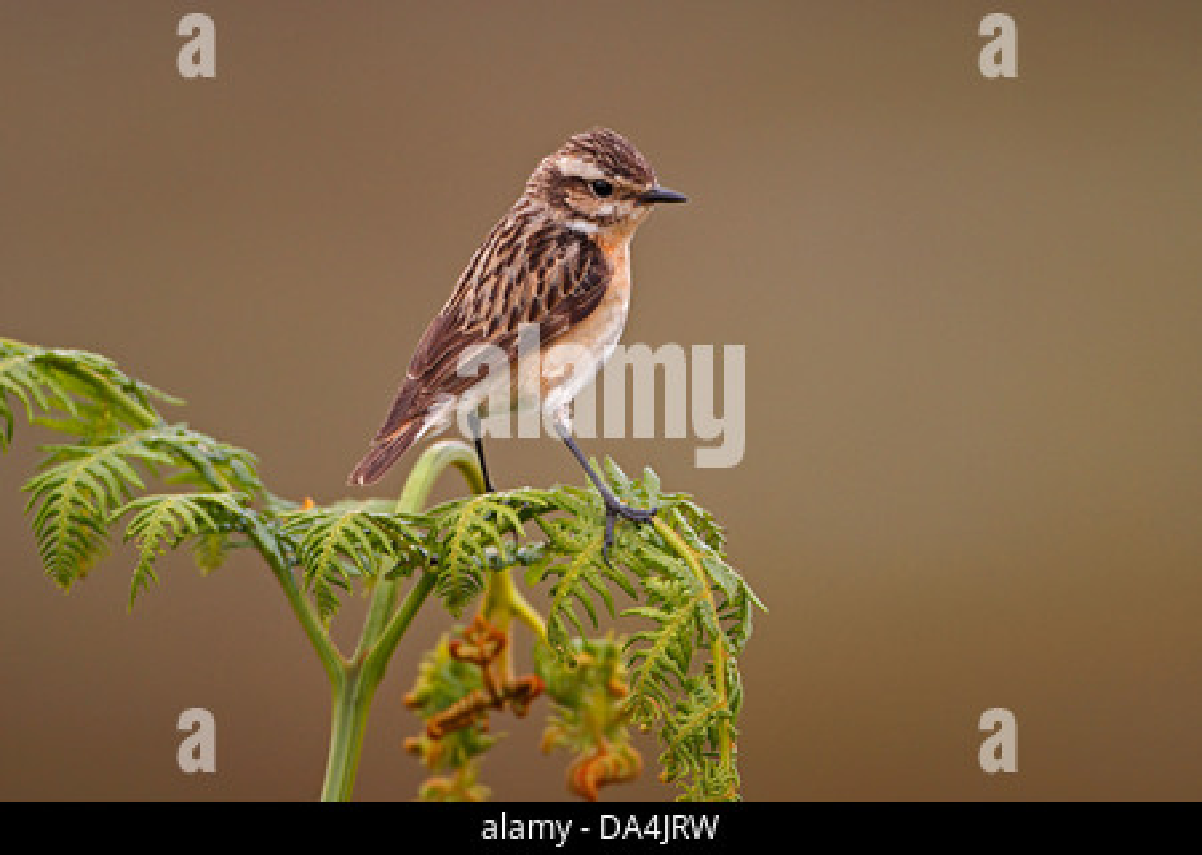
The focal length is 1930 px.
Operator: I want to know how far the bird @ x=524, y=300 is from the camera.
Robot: 49.4 cm
